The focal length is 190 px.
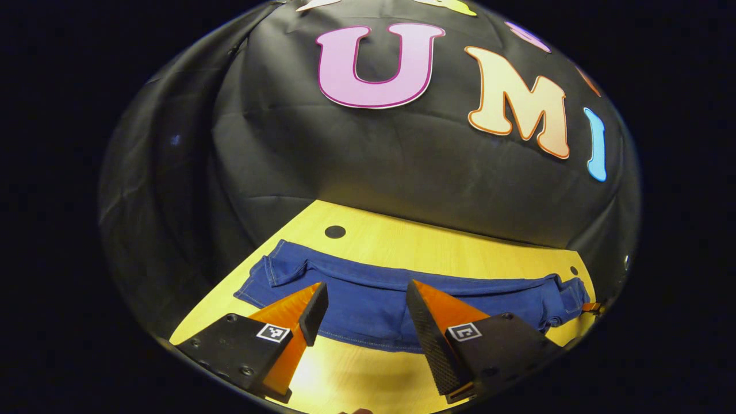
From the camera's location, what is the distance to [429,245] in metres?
0.454

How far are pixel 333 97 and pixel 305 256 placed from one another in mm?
435

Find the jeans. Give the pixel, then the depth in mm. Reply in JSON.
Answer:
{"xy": [368, 299], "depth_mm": 307}

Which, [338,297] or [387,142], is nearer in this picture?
[338,297]

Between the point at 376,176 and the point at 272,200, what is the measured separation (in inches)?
16.01

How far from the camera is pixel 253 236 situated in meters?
0.681

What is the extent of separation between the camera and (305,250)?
15.71 inches

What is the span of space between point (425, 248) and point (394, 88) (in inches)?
17.37

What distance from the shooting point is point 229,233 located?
57.4cm

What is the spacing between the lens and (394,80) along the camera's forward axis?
0.300 meters

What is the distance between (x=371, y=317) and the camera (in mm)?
273

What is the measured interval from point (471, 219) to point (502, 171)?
0.174 m

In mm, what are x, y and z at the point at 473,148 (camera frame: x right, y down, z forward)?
(235, -156, 339)

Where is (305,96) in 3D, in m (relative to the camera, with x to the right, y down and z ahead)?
(-0.167, -0.342, 0.382)

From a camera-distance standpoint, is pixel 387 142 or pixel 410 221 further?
pixel 410 221

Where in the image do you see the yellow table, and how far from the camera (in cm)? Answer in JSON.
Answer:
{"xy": [437, 244], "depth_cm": 45.9}

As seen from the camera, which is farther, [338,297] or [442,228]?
[442,228]

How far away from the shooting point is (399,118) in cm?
35.8

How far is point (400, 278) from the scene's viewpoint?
0.343m
